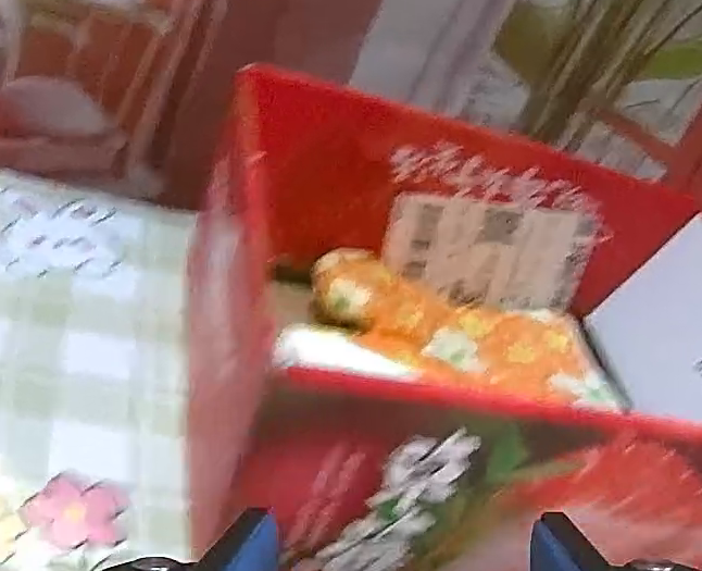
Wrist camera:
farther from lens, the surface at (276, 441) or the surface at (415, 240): the surface at (415, 240)
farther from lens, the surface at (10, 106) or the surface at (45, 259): the surface at (10, 106)
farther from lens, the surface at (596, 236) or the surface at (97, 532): the surface at (596, 236)
